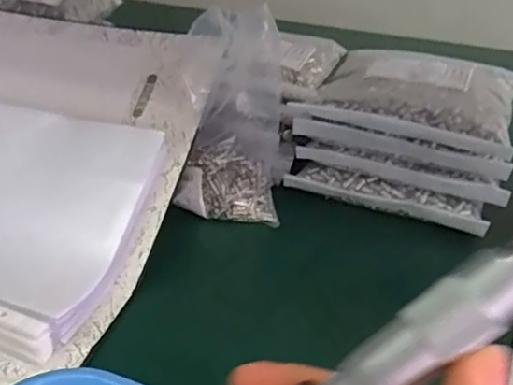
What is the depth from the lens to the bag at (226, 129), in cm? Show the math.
Opposite edges: (260, 5), (240, 222)
True span across the line of sight ≈ 21.9 cm
Apparent span = √((260 - 240)² + (222 - 5)²) = 218 px
Focal length ≈ 570 px
Distance = focal length · true span / apparent span = 570 · 21.9 / 218 = 57.3 cm
